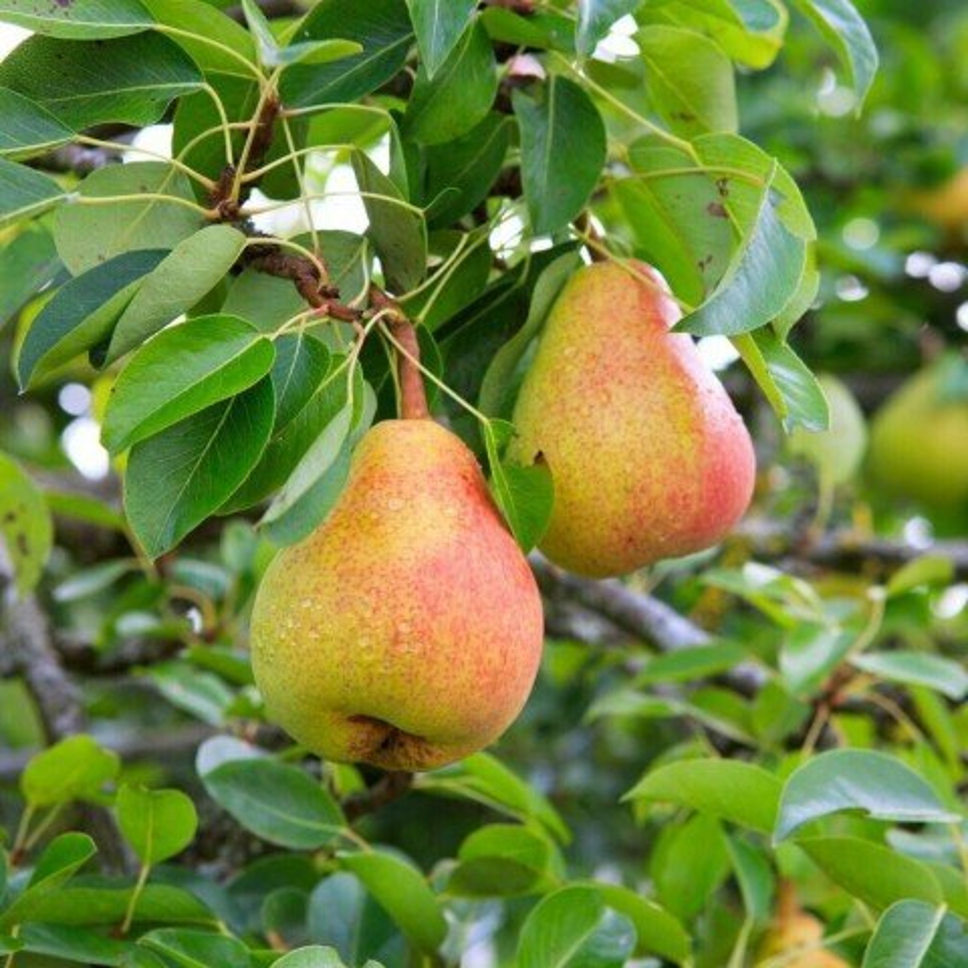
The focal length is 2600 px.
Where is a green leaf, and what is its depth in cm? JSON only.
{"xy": [194, 466], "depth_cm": 68.7}
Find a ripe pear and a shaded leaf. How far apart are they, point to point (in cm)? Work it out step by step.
Ripe pear: at (402, 610), depth: about 66.7 cm
Shaded leaf: at (858, 791), depth: about 76.7 cm
Difference across the image: about 14.4 cm
Depth difference = 76.7 - 66.7 = 10.0 cm
Straight-line distance = sqrt(difference across the image^2 + depth difference^2) = sqrt(14.4^2 + 10.0^2) = 17.5 cm
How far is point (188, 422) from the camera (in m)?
0.693
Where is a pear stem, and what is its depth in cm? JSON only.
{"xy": [404, 357], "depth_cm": 74.0}
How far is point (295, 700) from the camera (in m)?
0.682
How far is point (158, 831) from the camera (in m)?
0.809
